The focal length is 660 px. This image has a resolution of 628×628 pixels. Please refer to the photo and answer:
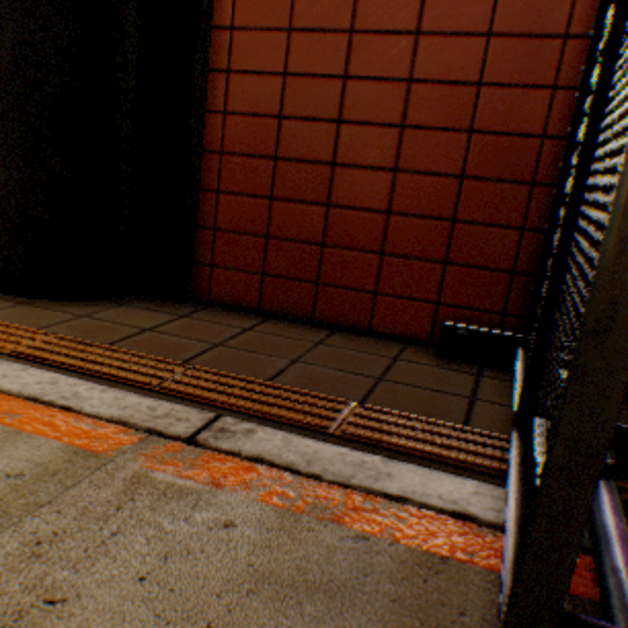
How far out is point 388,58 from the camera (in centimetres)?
304

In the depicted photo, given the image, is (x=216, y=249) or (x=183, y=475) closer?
(x=183, y=475)

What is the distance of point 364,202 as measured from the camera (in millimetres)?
3170

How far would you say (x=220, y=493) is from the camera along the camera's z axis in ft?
5.11

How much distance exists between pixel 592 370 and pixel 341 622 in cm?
64

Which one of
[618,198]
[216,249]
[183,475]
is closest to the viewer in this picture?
[618,198]

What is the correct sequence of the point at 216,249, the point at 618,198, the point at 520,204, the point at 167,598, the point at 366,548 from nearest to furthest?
the point at 618,198, the point at 167,598, the point at 366,548, the point at 520,204, the point at 216,249

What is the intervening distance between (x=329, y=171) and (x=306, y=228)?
287 millimetres

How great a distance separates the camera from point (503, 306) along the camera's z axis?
3.08m

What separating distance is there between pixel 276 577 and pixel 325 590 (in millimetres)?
99

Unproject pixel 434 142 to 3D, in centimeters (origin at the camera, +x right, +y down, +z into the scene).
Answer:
(50, -74, 304)

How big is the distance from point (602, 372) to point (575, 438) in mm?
95

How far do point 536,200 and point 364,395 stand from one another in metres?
1.22

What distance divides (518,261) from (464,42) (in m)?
0.95

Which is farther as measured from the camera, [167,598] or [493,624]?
[493,624]

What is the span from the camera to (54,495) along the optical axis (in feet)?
4.69

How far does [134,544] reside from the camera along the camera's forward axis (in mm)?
1293

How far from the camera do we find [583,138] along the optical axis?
1.78 meters

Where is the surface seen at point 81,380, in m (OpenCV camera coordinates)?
(-0.80, 0.23, 2.13)

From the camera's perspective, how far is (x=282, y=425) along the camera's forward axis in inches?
78.7

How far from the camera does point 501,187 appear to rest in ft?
9.83

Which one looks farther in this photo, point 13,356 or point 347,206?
point 347,206

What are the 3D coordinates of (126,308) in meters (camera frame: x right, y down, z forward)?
(-0.95, -0.02, 3.19)
